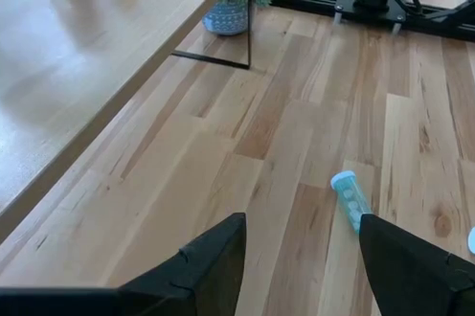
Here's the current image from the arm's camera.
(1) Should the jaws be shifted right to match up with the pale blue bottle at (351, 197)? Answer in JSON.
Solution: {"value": true}
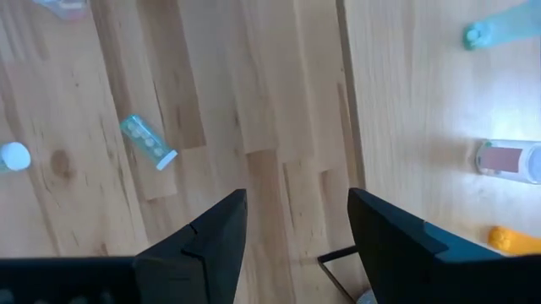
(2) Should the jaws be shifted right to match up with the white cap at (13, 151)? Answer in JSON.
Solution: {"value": false}
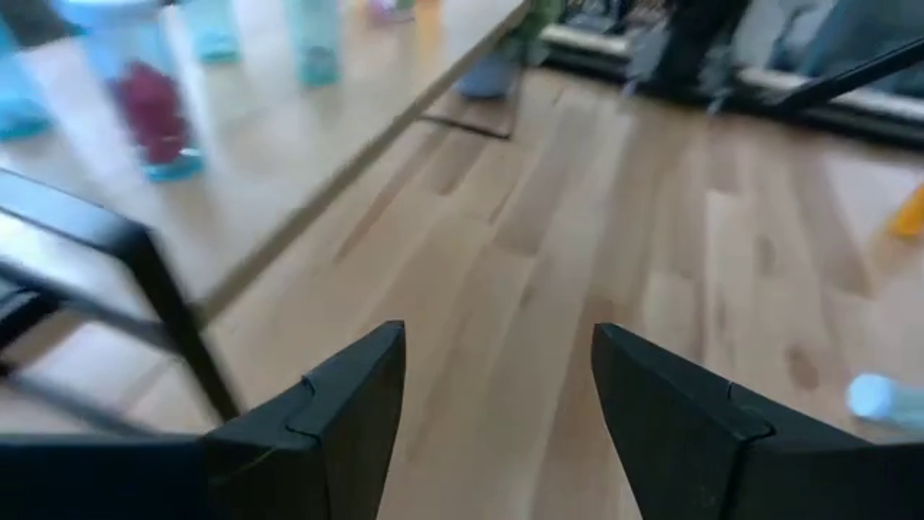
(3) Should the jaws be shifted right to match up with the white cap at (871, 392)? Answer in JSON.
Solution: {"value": true}
